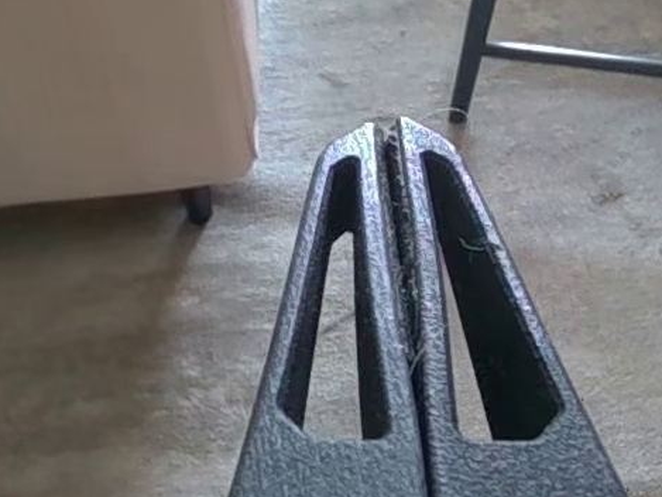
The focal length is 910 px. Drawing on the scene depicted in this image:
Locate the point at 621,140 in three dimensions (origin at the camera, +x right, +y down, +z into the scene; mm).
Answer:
(407, -154, 1280)

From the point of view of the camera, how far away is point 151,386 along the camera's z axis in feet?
3.616

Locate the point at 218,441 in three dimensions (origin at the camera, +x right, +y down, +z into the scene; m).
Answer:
(-0.131, 0.218, 1.052)

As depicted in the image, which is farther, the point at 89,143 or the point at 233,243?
the point at 233,243

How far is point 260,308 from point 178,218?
199 millimetres

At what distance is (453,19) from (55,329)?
0.782 m

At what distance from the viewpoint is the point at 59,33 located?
896mm

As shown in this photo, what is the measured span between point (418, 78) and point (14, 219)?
2.061 ft

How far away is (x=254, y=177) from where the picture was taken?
4.216 ft

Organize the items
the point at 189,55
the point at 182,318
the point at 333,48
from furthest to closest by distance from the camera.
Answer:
the point at 333,48
the point at 182,318
the point at 189,55

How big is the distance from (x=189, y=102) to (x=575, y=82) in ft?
2.104

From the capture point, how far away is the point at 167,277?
1193 mm

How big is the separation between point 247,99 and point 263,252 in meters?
0.251

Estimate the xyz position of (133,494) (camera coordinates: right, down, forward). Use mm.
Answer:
(-222, 272, 1025)

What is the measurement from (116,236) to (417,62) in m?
0.530

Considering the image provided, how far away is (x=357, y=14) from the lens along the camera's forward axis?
147.8cm

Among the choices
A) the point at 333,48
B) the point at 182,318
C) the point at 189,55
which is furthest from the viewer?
the point at 333,48

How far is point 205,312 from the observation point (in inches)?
45.53

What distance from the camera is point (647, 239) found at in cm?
117.9

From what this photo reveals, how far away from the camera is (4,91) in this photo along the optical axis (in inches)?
37.50

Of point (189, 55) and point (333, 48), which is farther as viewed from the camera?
point (333, 48)

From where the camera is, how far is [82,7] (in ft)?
2.871
